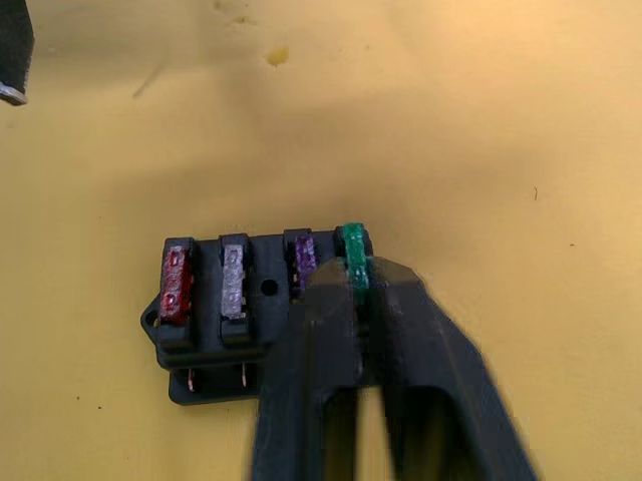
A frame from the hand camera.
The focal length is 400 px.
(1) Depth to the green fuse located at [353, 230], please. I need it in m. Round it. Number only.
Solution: 0.11
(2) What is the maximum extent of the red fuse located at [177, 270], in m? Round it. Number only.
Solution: 0.02
